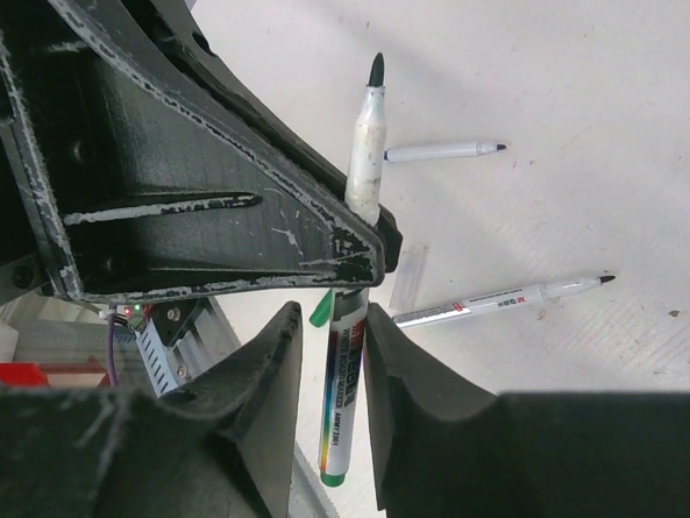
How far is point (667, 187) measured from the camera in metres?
0.23

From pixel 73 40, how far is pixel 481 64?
0.27m

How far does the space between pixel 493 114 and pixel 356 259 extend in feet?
0.74

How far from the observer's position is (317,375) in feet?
1.10

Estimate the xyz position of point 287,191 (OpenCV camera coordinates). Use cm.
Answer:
(-1.4, -1.6, 10.7)

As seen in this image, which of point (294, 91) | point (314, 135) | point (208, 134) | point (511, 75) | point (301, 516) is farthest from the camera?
point (294, 91)

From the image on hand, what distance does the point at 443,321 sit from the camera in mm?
286

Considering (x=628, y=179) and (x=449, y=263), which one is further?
(x=449, y=263)

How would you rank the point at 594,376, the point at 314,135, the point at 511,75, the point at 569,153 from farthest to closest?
1. the point at 314,135
2. the point at 511,75
3. the point at 569,153
4. the point at 594,376

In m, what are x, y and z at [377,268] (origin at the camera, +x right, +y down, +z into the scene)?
(0.008, 0.002, 0.111)

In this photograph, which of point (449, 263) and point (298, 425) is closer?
point (449, 263)

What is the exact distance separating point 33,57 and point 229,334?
328mm

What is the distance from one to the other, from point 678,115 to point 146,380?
49.3cm

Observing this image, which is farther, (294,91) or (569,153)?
(294,91)

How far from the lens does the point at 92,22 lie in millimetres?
93

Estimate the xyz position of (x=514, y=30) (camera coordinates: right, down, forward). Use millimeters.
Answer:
(111, -149, 295)

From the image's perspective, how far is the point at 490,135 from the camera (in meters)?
0.29

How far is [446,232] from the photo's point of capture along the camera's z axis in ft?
0.97

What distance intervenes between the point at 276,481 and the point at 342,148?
1.015 feet

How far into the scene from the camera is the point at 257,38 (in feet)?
1.52

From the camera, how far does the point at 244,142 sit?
10.4 cm

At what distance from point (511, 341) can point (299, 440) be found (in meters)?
0.17

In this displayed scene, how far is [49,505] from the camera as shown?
2.9 centimetres
